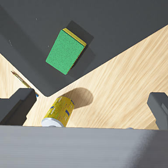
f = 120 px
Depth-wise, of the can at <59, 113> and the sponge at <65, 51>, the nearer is the sponge.
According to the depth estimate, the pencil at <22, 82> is 45.4cm from the camera.
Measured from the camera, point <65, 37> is 30.9cm away.
